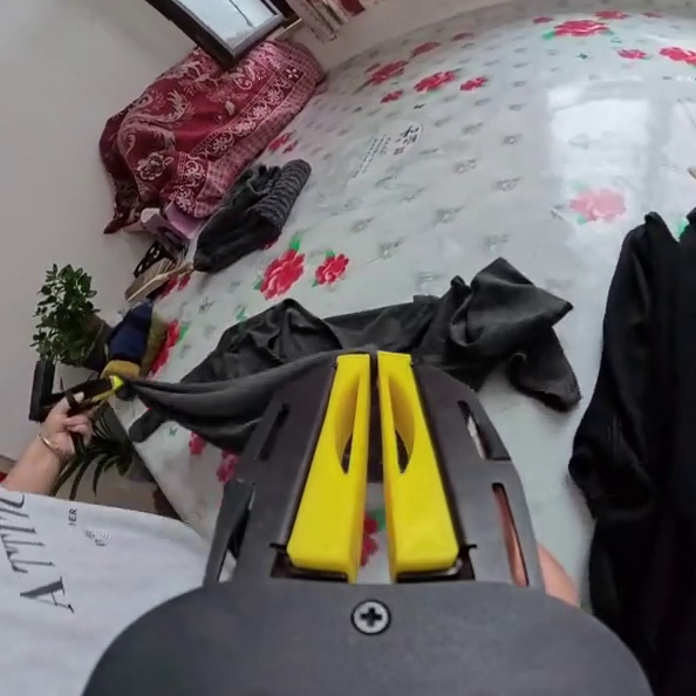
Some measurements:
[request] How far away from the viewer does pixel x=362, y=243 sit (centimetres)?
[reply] 74.1 cm
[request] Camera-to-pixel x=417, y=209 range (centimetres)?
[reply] 69.1 cm
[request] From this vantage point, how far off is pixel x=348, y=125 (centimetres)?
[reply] 113.9 cm
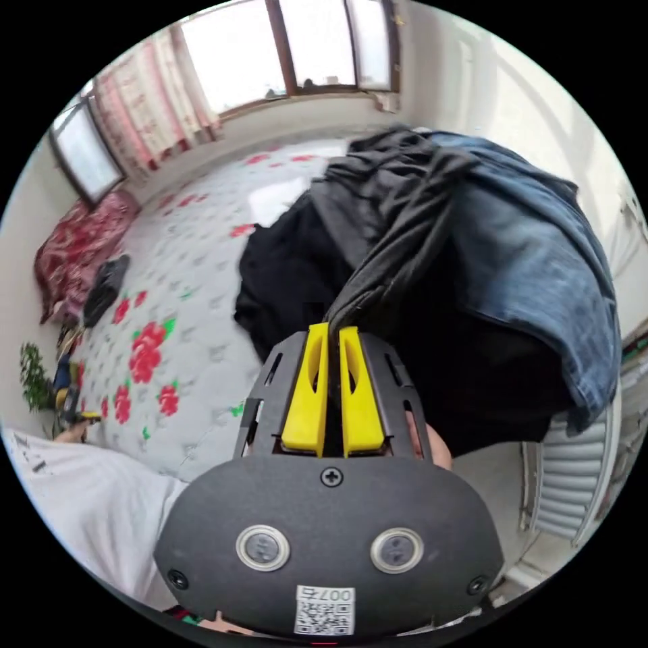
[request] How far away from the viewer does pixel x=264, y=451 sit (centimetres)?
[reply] 5.5 cm
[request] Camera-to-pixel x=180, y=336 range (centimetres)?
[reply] 45.3 cm
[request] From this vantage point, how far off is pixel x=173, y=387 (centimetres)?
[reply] 39.3 cm
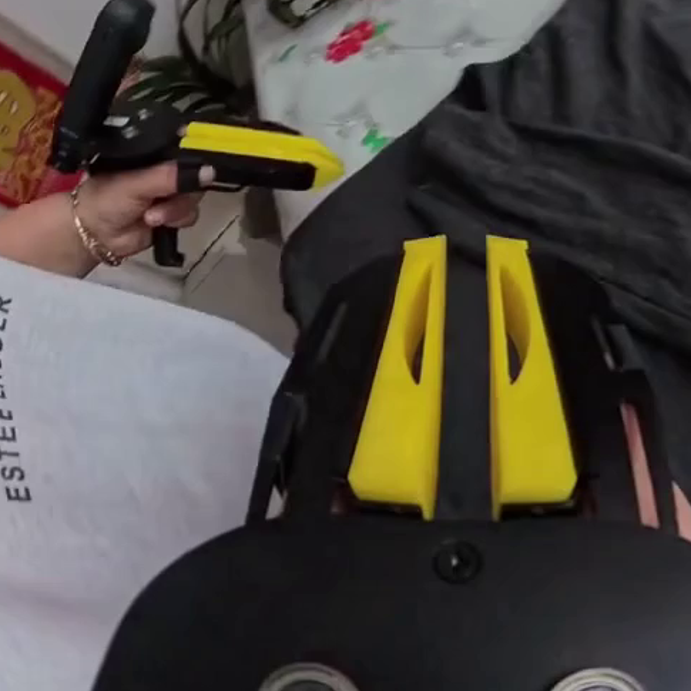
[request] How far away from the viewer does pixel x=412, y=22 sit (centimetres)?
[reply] 40.7 cm
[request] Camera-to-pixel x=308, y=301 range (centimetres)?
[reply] 39.4 cm
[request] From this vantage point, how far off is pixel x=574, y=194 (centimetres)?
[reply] 24.4 cm
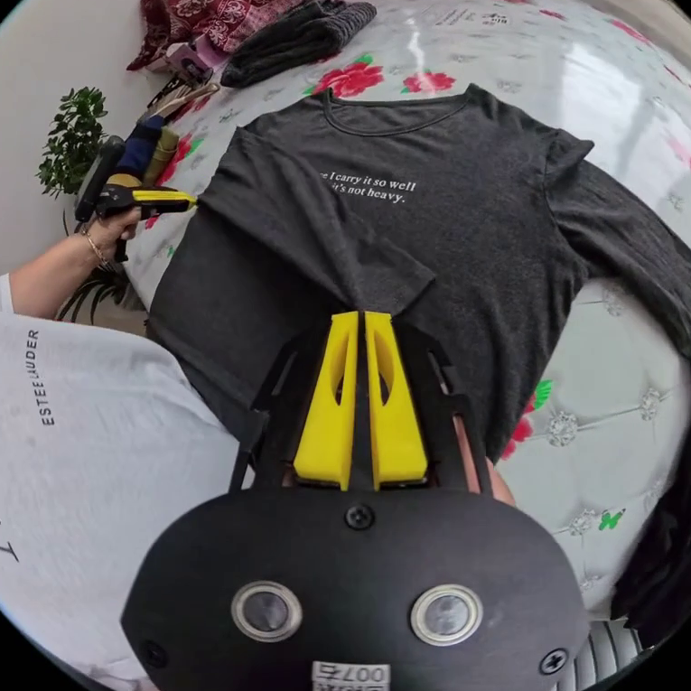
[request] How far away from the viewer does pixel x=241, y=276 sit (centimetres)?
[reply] 36.6 cm
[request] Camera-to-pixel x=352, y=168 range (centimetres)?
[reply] 31.4 cm
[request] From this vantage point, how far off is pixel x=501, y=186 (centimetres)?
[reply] 23.6 cm
